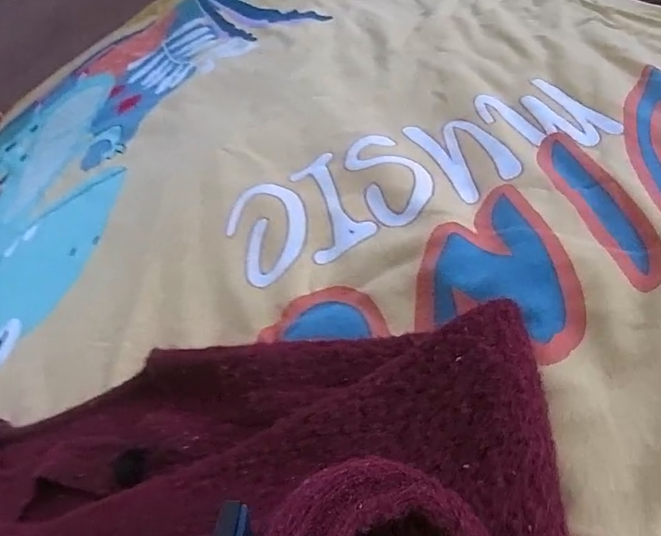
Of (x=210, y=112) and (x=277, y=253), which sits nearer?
(x=277, y=253)

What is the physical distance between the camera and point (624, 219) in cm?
22.0

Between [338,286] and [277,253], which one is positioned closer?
[338,286]

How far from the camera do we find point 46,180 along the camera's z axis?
778mm

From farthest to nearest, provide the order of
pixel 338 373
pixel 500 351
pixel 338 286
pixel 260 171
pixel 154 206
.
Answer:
1. pixel 154 206
2. pixel 260 171
3. pixel 338 286
4. pixel 338 373
5. pixel 500 351

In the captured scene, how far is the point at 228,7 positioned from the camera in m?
0.971

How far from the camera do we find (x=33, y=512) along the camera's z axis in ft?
0.714

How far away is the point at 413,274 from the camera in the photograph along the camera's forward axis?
0.815 ft

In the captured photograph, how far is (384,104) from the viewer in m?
0.409

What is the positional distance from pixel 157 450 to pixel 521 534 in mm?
167

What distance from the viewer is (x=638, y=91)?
304 mm

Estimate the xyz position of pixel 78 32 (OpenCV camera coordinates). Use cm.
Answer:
(-76.1, -81.3, 130.5)

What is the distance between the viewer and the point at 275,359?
221 millimetres

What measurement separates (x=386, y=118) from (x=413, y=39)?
0.634ft

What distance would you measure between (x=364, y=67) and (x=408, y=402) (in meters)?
0.415

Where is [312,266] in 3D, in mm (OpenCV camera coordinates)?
(-10, -1, 287)

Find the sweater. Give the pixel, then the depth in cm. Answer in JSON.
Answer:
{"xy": [340, 417], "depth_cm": 18.2}

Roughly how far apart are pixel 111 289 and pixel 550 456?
343 mm
